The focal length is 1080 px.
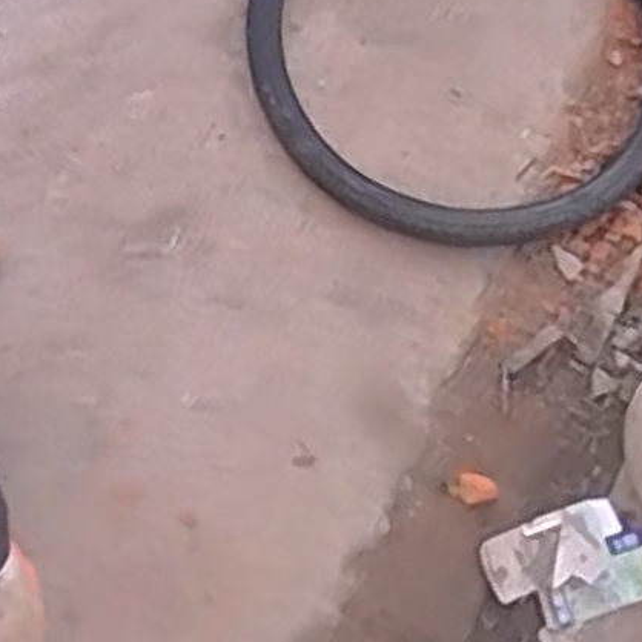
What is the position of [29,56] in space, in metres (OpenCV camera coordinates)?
(-0.386, -0.351, 1.382)

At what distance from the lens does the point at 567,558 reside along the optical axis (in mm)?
1320

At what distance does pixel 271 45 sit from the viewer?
1.413m

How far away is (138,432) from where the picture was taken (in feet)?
4.287

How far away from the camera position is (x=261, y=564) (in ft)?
4.206

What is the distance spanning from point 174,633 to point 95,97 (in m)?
0.676

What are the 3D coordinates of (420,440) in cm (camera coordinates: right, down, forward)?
(11.9, 14.3, 134.0)

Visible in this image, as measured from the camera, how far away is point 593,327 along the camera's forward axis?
1401 millimetres

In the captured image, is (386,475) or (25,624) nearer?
(25,624)

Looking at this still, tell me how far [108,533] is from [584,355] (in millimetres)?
628

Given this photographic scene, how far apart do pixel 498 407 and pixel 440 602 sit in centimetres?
24.3

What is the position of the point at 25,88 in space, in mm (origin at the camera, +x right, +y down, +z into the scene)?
(-389, -305, 1372)

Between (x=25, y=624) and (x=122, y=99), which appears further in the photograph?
(x=122, y=99)

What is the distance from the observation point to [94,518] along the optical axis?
1.282m

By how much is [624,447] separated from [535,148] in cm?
39.6

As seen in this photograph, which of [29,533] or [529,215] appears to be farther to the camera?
[529,215]

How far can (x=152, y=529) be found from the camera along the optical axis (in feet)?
4.216

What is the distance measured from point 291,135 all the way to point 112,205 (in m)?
0.247

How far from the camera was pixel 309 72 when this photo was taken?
140.4cm

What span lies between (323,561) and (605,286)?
19.68 inches

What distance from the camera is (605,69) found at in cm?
146.7
